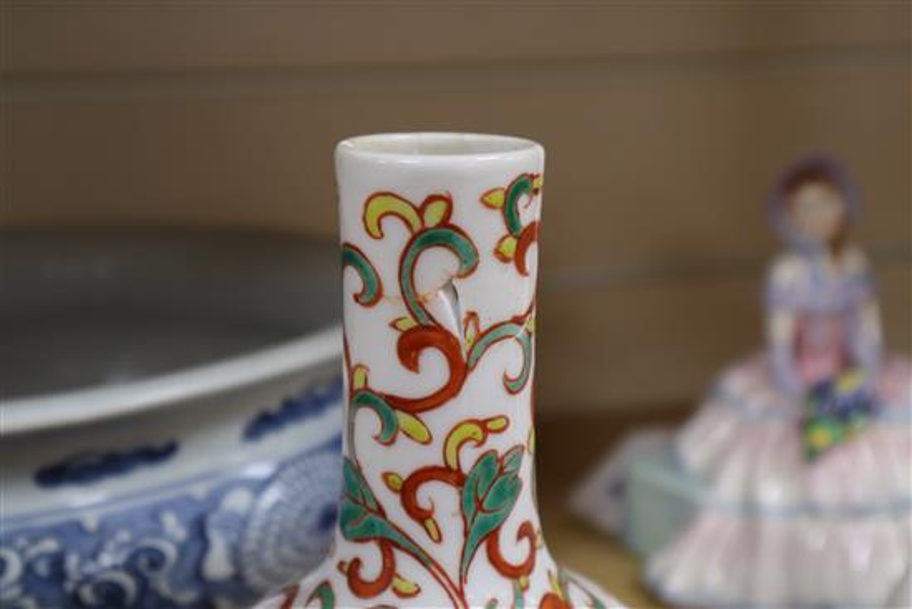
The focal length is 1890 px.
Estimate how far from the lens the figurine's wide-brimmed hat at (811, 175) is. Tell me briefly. About 25 inches.
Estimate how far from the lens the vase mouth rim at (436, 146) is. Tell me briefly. About 18 inches.
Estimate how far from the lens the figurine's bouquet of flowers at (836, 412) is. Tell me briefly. About 24 inches.
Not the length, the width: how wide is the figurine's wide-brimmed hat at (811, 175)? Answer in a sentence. I'd put it at 1 inch.
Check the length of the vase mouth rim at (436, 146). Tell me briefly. About 2 inches.
